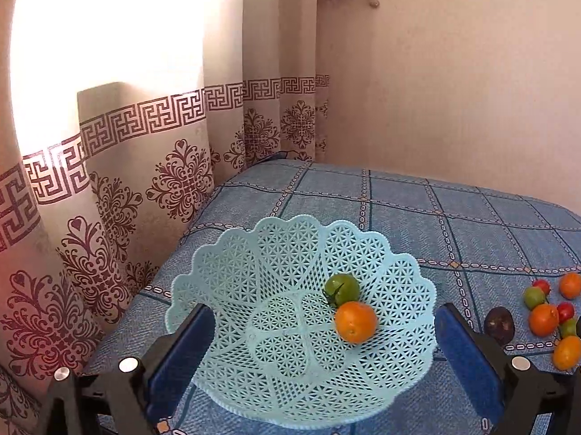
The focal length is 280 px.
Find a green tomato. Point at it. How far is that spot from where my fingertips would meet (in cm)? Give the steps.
Where the fingertips would meet: pixel (321, 301), depth ≈ 13.1 cm
Green tomato: pixel (341, 288), depth ≈ 24.6 cm
Forward = object depth - fingertip depth = 24.6 - 13.1 = 11.5 cm
Right of the fingertips ≈ 1.8 cm
Down from the fingertips ≈ 1.9 cm
Total distance = √(forward² + right² + down²) = √(11.5² + 1.8² + 1.9²) = 11.8 cm
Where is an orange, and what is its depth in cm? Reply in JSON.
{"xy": [356, 321], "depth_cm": 20.9}
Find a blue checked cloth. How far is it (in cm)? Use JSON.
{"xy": [482, 244], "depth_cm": 35.6}
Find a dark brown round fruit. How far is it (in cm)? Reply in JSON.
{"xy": [498, 323], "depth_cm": 21.9}
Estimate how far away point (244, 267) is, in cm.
26.7
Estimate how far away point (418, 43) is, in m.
0.86
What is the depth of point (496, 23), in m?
0.72
